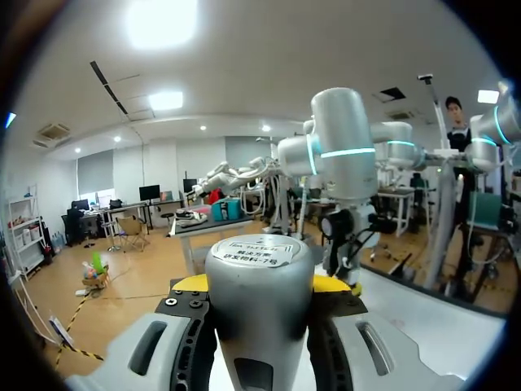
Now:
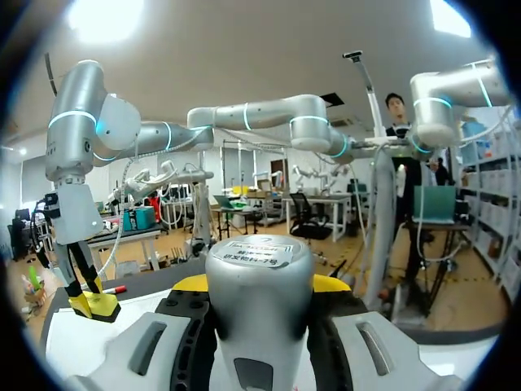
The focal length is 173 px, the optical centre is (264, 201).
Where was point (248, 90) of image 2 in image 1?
[316, 86]
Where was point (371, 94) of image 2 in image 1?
[438, 109]
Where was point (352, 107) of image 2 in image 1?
[413, 101]
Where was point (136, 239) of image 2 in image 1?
[228, 229]
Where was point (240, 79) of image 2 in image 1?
[308, 75]
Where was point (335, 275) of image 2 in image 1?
[401, 268]
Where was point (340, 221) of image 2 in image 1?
[404, 217]
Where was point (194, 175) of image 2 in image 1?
[278, 169]
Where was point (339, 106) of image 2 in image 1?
[401, 99]
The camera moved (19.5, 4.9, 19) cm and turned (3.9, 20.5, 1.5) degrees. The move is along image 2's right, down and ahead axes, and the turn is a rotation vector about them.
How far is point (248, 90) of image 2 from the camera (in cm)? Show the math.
Match in image 1: (316, 86)
Lens distortion: too large to triangulate
Depth ≈ 248.1 cm
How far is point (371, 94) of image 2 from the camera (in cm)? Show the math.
Match in image 1: (438, 109)
Lens distortion: too large to triangulate
Depth ≈ 66.3 cm
